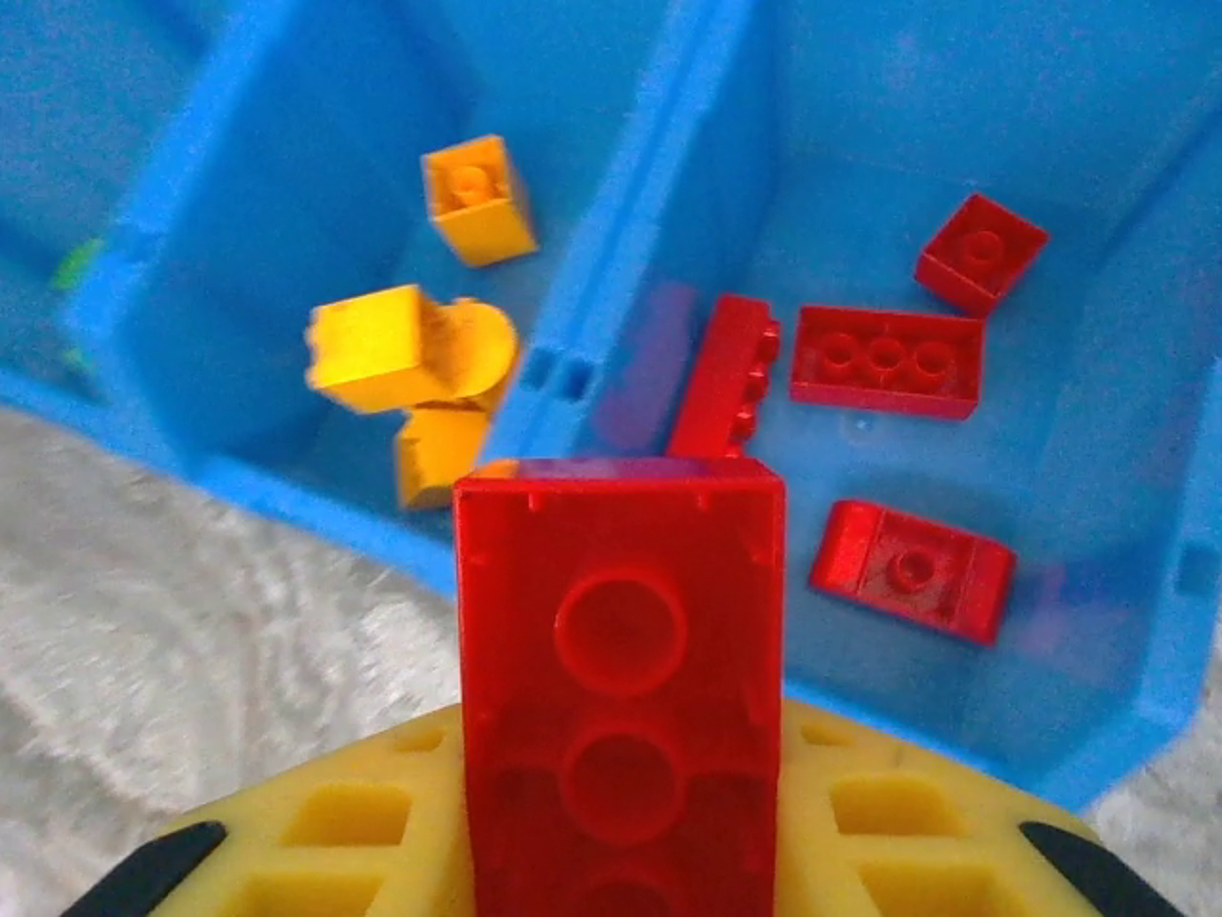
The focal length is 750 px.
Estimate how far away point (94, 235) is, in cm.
36.0
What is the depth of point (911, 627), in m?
0.258
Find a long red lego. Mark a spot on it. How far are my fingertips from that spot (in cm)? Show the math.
Where the fingertips would meet: at (622, 741), depth ~ 9.3 cm
Long red lego: at (621, 581), depth ~ 6.5 cm
Forward = object depth - fingertip depth = 6.5 - 9.3 = -2.8 cm
Right of the fingertips ~ 0.0 cm
Down from the fingertips ~ -2.5 cm
Straight-line distance = sqrt(forward**2 + right**2 + down**2) = sqrt((-2.8)**2 + 0.0**2 + (-2.5)**2) = 3.8 cm
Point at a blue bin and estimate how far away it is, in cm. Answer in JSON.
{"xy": [757, 148], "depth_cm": 26.3}
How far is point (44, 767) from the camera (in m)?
0.316
